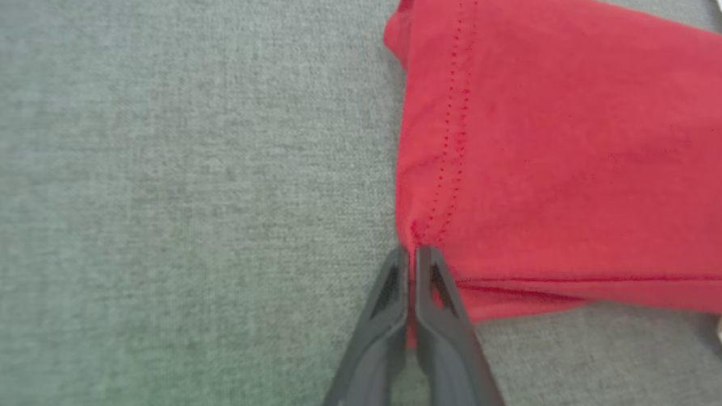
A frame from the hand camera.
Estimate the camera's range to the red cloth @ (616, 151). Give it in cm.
10.7 centimeters
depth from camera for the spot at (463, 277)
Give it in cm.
9.6 centimeters
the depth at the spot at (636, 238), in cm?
10.1 centimeters
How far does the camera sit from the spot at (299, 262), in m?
0.094 meters
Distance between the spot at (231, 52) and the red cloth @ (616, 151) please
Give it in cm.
11.2 centimeters
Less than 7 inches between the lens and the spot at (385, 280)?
yes
